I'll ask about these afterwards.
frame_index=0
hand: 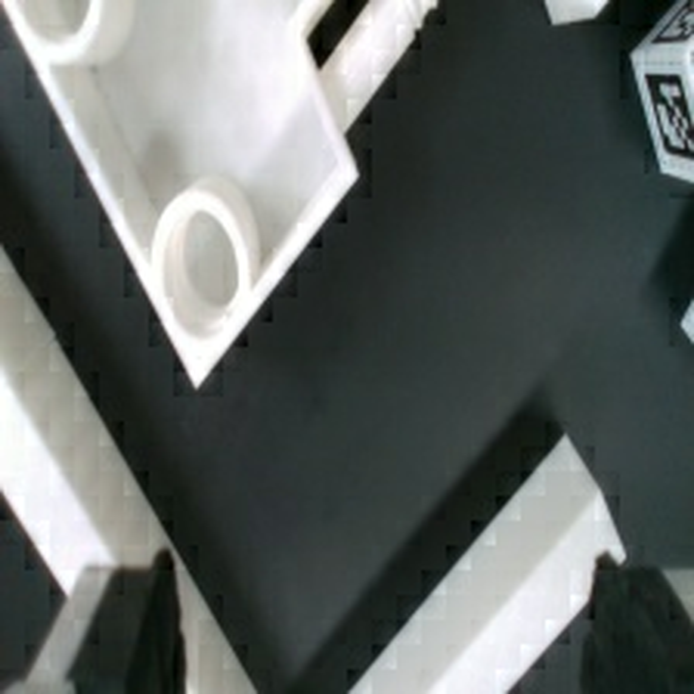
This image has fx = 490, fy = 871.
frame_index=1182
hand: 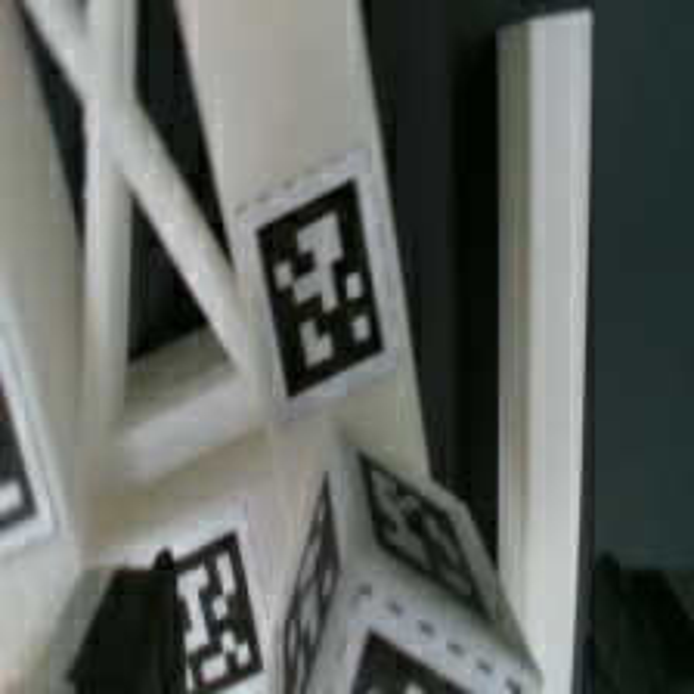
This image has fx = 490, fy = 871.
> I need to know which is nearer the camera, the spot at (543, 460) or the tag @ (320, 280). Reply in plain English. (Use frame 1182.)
Closer: the tag @ (320, 280)
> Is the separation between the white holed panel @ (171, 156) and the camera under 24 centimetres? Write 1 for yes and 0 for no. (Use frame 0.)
1
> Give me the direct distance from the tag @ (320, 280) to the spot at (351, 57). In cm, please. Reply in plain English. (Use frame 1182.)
It comes to 2.4 centimetres.
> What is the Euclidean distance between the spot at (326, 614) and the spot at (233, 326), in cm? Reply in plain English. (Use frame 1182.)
About 4.5 centimetres.
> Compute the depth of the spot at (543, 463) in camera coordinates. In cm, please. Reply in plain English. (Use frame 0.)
I'd say 21.4 centimetres.
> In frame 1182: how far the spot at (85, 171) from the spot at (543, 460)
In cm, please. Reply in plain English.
18.0 centimetres or so.
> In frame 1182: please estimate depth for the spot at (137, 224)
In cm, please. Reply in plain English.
That's 18.6 centimetres.
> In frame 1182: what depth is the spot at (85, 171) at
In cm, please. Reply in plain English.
Its depth is about 18.2 centimetres.
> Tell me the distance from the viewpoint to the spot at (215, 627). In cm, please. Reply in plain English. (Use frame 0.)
It's 21.5 centimetres away.
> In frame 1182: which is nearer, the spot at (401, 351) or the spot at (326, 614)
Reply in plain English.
the spot at (326, 614)
